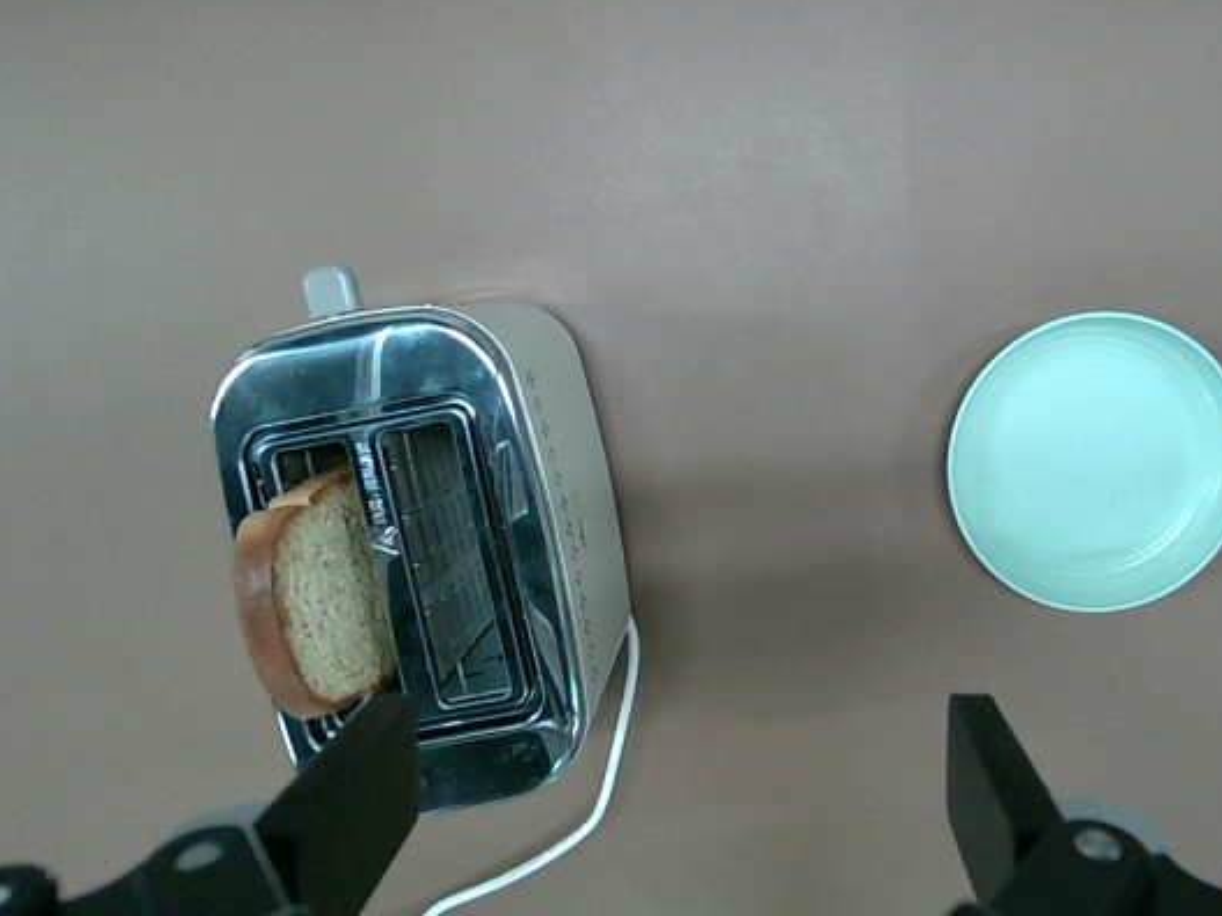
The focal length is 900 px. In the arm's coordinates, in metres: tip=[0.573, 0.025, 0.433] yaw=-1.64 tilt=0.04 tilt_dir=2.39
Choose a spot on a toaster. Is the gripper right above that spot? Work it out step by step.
Toaster: at (453, 406)
Where the gripper would land: (744, 384)
Gap right in the image ≈ -0.133 m
Gap up in the image ≈ 0.016 m (as if seen from straight overhead; perspective puts the point's pixel below the landing spot)
Image right, in the arm's axes = (cos(yaw), sin(yaw)) = (cos(-1.64), sin(-1.64)) = (-0.069, -0.998)
Image up, in the arm's axes = (-sin(yaw), cos(yaw)) = (0.998, -0.069)
Move = gap right · image right + gap up · image up = -0.133 · (-0.069, -0.998) + 0.016 · (0.998, -0.069) = (0.025, 0.132) m
Target = tip + move = (0.573, 0.025) + (0.025, 0.132) = (0.598, 0.157) m
Distance to move = √(0.025² + 0.132²) = 0.134 m
Lined up (within 0.02 m)? 0.134 ≥ 0.02, so no
